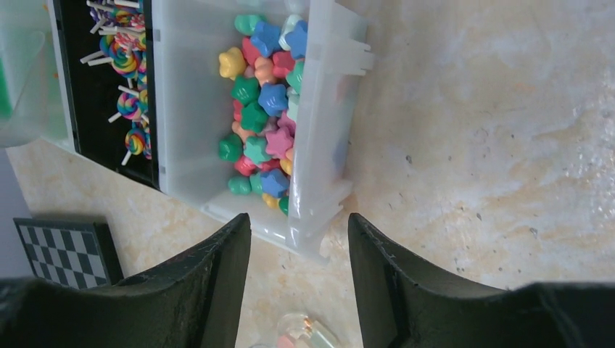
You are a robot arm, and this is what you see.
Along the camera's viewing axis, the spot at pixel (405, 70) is 200 mm out.
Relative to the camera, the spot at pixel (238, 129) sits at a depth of 253 mm.
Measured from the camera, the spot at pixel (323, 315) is 286 mm away.
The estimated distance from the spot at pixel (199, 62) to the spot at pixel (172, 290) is 189 mm.
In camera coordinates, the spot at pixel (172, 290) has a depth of 64 mm.
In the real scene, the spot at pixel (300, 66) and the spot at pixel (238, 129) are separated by 81 mm, point to point.
